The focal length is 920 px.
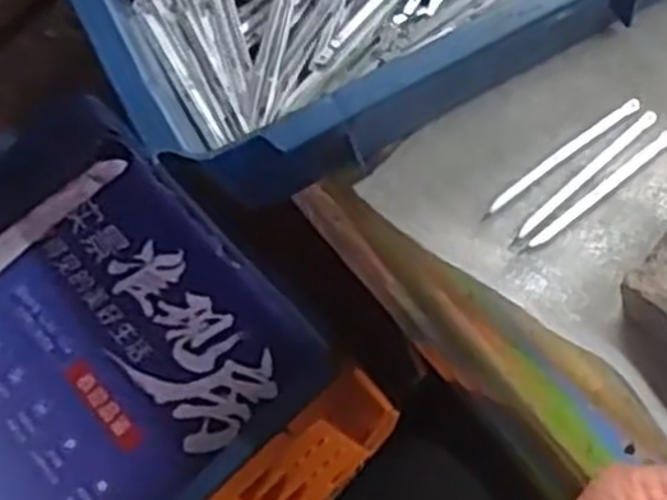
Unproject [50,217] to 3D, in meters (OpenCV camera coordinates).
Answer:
(-0.197, -0.028, 0.746)

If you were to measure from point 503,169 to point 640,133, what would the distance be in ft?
0.222

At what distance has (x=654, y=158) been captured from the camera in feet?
1.337

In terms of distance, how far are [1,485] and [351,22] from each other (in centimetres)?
42.5

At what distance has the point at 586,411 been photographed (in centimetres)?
38.6

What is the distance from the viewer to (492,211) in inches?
16.19

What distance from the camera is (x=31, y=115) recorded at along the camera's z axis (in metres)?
0.707

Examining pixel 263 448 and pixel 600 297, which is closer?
pixel 600 297

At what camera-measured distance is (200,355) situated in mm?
697

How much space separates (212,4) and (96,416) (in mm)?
363

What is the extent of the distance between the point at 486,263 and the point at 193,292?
354mm

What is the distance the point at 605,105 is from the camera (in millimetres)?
418

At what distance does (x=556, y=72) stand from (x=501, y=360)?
0.458 ft

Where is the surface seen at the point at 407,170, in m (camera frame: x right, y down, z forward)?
(0.036, -0.037, 0.426)

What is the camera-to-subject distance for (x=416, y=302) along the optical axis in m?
0.440

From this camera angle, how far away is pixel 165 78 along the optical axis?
16.35 inches

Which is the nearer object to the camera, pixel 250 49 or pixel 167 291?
pixel 250 49

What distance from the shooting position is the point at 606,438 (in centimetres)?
38.2

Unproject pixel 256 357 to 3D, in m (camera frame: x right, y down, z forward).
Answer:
(-0.047, 0.074, 0.694)

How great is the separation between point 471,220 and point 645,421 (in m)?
0.116

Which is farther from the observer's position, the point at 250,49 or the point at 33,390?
the point at 33,390
